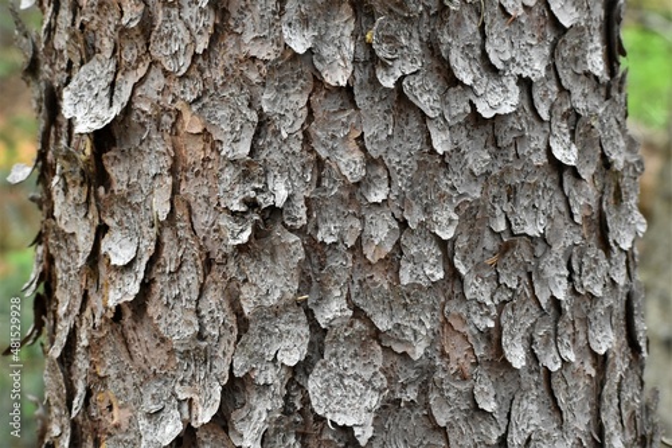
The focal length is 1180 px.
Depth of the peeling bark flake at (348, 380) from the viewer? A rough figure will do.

63 cm

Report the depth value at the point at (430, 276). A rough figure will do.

64 cm

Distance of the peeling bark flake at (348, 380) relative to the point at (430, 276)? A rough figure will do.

7 cm

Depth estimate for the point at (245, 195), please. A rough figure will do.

63 cm

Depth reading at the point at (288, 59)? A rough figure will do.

63 cm

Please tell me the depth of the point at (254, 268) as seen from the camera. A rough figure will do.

63 cm

